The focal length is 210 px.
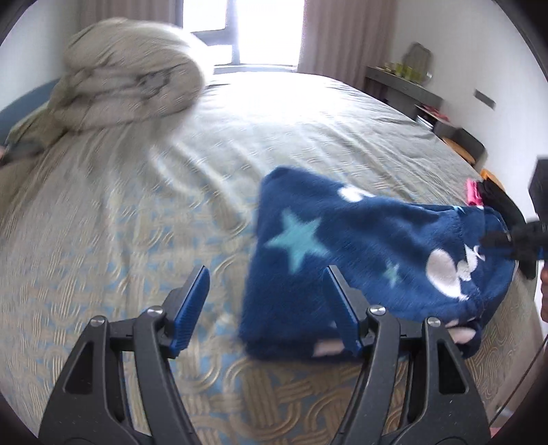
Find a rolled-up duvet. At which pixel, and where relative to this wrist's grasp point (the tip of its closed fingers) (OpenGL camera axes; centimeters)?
[130, 72], offset (-40.4, 47.9, -27.7)

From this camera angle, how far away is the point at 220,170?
0.35 meters

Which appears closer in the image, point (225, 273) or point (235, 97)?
point (225, 273)

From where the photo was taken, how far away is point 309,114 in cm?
57.0

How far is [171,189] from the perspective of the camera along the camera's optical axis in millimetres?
314

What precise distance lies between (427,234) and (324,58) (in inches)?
99.38

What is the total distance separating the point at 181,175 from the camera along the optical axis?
0.34 meters

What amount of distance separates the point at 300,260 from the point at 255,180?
0.19 metres

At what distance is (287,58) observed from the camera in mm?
1883

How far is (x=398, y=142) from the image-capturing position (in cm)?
49.5

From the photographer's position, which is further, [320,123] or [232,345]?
[320,123]

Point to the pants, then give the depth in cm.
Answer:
(360, 253), 17.1 cm

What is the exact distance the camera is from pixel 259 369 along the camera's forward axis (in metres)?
0.16

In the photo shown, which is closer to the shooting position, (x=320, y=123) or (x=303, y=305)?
(x=303, y=305)

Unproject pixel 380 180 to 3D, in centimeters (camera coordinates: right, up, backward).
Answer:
(21.3, 7.6, -34.3)

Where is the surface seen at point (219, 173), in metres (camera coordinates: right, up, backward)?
(-0.078, 0.080, -0.342)

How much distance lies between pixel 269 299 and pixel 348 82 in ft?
9.22

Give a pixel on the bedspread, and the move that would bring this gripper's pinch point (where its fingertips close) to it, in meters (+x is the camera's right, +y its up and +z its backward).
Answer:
(137, 240), offset (-0.175, 0.008, -0.117)

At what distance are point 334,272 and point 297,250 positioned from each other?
7.4 centimetres

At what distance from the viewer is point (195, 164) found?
0.36 metres
